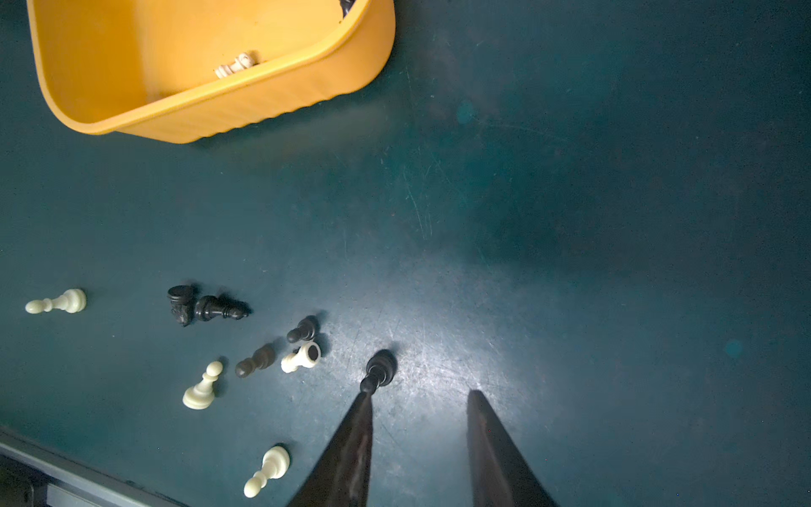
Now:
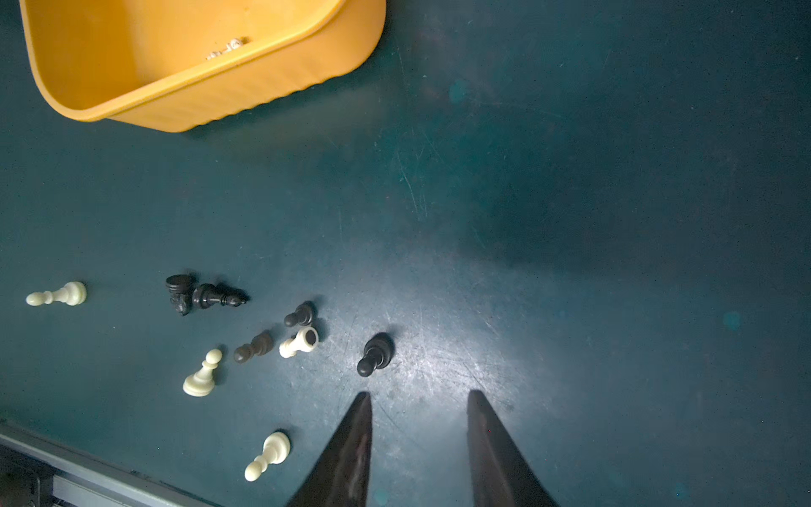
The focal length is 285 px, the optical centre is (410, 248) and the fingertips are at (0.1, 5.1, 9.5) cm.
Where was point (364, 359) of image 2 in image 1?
[366, 378]
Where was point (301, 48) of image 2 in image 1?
[312, 69]
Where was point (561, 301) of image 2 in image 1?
[565, 323]
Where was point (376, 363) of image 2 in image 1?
[378, 381]
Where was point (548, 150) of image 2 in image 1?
[553, 173]
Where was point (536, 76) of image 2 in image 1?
[543, 100]
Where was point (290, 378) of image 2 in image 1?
[291, 392]
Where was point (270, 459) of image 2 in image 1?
[269, 474]
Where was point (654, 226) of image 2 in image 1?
[658, 253]
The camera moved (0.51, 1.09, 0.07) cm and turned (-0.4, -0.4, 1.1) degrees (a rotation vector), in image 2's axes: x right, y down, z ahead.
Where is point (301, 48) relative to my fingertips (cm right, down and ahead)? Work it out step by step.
Match in image 1: (312, 69)
Lens distortion: small, but non-square pixels can throw off triangulation
Depth ≈ 16.1 cm
Right of the camera ≈ -6.2 cm
Down from the camera ≈ -10.6 cm
Offset = (right, down, depth) - fingertips = (-6.2, -10.6, 16.1) - (0.1, 5.1, 9.5) = (-6.3, -15.7, 6.6) cm
If I closed now, would that point be between the fingertips? no
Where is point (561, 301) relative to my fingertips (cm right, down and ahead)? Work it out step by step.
Match in image 1: (565, 323)
Lens distortion: small
With the camera's turn undone = (565, 323) rotated by (0.4, 0.4, -1.1) degrees = (569, 318)
Disparity in y = 318 - 301 = 17 px
Pixels from centre = 318 - 248 = 70 px
Depth = (focal length * move down - pixels from centre * move ahead) / disparity = (285 * 1.09 - 70 * 0.07) / 17 = (310.65 - 4.9) / 17 = 305.75 / 17 = 18.0 cm
Right of the camera ≈ 9.5 cm
Down from the camera ≈ 3.1 cm
Offset = (right, down, depth) - fingertips = (9.5, 3.1, 18.0) - (0.1, 5.1, 9.5) = (9.4, -2.0, 8.5) cm
If I closed now, would that point be between the fingertips? no
